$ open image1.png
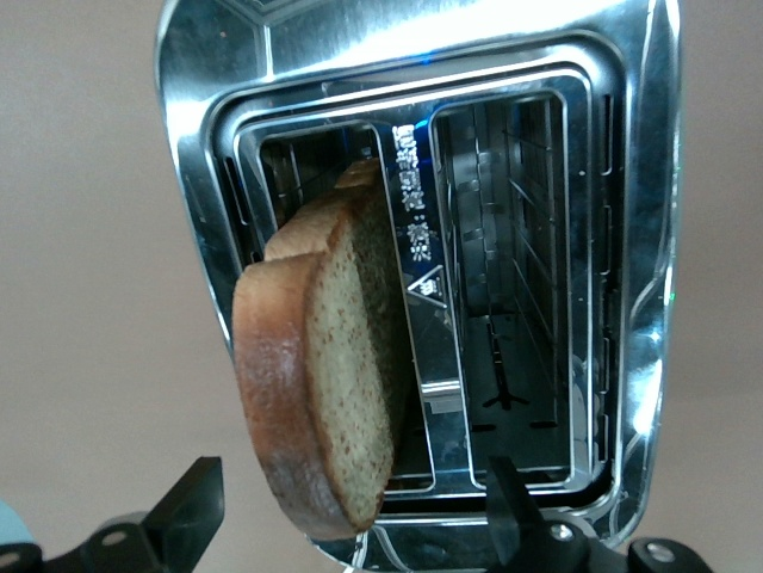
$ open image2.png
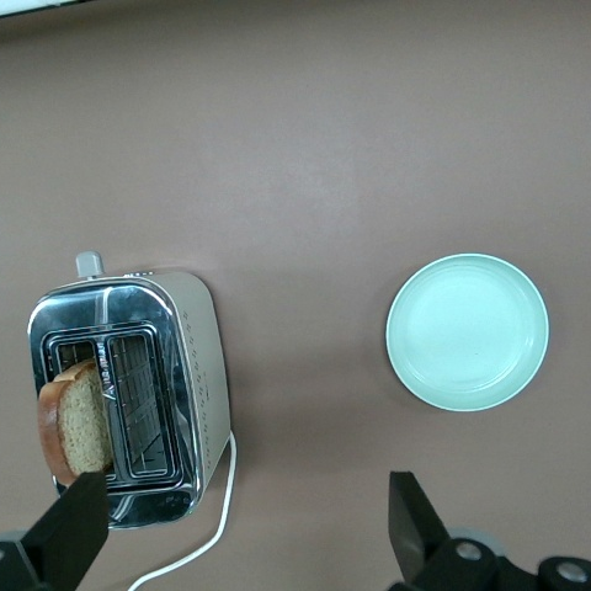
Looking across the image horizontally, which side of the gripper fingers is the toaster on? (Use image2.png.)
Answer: left
